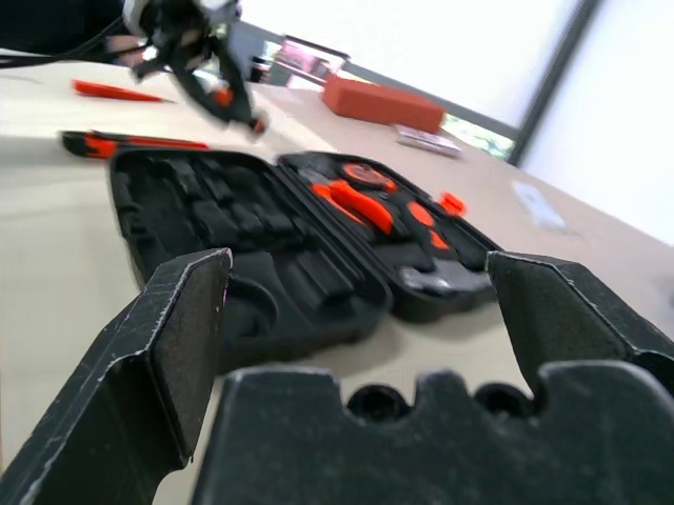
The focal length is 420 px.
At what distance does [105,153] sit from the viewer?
38.5 centimetres

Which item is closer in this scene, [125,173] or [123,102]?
[125,173]

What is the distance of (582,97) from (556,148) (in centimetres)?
10.2

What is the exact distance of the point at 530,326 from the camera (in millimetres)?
82

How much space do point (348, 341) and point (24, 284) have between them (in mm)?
187

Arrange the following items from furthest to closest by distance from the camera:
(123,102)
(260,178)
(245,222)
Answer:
(123,102) > (260,178) > (245,222)

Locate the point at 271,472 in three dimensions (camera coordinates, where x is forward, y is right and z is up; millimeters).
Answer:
(39, -6, -21)

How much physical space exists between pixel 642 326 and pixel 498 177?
696 millimetres

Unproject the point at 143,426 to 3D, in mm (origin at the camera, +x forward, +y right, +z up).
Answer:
(61, -28, -26)

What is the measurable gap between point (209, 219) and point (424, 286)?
0.161 meters

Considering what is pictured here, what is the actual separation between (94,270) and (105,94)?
37.9 cm

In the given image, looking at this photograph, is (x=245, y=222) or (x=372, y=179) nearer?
(x=245, y=222)

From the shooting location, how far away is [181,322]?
0.067 m

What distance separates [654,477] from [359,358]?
0.689 ft

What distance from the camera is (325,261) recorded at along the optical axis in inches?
11.33

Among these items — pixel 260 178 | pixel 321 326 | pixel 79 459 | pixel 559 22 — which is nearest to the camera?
pixel 79 459

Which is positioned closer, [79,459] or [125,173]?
[79,459]

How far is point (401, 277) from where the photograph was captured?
295 mm

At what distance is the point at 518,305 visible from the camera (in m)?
0.087

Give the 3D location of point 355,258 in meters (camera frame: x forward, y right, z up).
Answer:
(0.292, 0.017, -0.006)

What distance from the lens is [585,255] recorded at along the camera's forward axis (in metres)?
0.487

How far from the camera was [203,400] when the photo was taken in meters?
0.076

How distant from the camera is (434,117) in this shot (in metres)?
0.804
